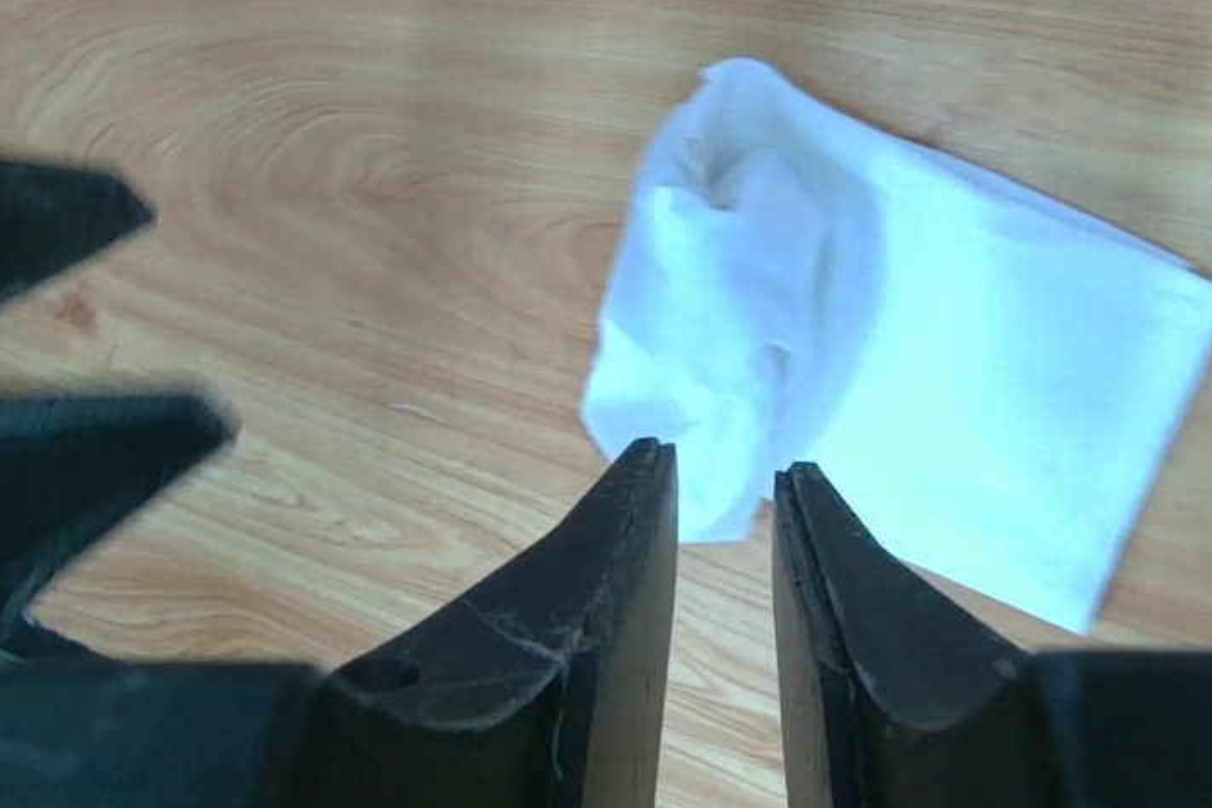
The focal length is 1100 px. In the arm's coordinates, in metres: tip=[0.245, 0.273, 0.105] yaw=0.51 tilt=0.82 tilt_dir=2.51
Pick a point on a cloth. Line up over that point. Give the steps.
Cloth: at (883, 321)
Going straight down, the gripper lands at: (903, 377)
Offset right in the picture ≈ -0.004 m
Offset up in the picture ≈ 0.011 m
Picture right, in the arm's axes = (cos(yaw), sin(yaw)) = (cos(0.51), sin(0.51)) = (0.873, 0.488)
Picture up, in the arm's axes = (-sin(yaw), cos(yaw)) = (-0.488, 0.873)
Move = offset right × picture right + offset up × picture up = -0.004 × (0.873, 0.488) + 0.011 × (-0.488, 0.873) = (-0.009, 0.008) m
Target = tip + move = (0.245, 0.273) + (-0.009, 0.008) = (0.236, 0.281) m
Distance to move = √((-0.009)² + 0.008²) = 0.012 m
Lined up before the move (within 0.02 m)? 0.012 < 0.02, so yes
